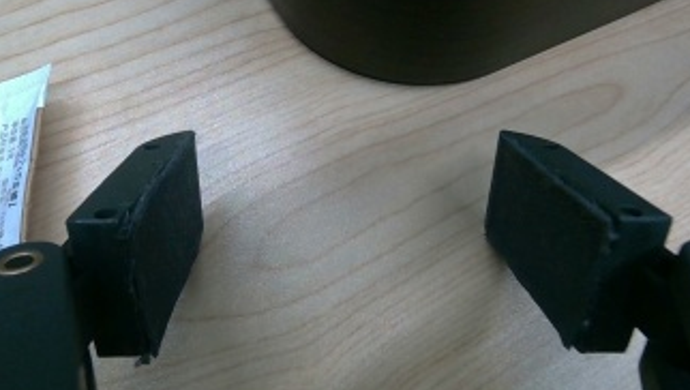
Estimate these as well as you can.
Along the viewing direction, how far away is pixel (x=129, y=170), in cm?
Approximately 7.6 centimetres.

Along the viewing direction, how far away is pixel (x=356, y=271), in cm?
Approximately 10.2 centimetres.

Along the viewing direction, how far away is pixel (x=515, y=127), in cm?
Approximately 12.0 centimetres.

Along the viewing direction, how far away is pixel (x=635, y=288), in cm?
Approximately 7.0 centimetres.

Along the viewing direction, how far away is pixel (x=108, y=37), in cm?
Approximately 12.2 centimetres.

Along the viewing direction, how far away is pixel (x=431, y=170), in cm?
Approximately 11.3 centimetres.

